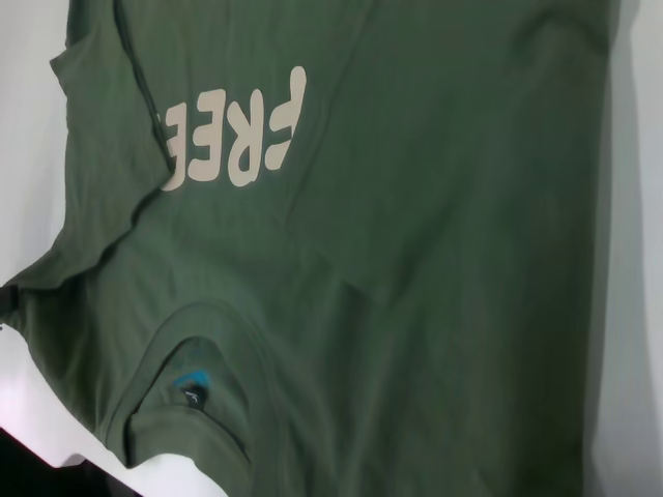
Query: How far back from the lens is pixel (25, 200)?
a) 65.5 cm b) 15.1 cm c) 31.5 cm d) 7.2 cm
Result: a
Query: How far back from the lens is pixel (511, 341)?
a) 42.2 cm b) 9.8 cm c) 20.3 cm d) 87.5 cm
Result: c
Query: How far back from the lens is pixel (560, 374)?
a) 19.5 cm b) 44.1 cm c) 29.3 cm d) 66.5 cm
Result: a
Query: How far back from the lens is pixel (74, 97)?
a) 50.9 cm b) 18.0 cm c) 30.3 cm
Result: a
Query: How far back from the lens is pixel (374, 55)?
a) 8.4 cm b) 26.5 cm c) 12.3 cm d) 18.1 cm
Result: b
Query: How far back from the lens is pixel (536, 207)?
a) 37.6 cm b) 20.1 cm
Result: b
